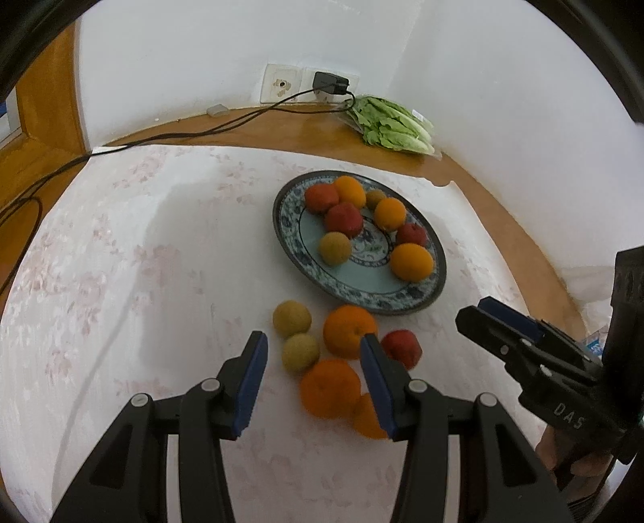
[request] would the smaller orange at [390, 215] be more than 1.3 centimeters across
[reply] yep
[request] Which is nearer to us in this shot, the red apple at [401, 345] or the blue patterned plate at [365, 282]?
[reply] the red apple
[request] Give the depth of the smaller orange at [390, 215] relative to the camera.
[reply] 22.5 centimeters
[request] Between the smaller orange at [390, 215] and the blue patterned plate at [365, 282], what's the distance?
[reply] 7.5 centimeters
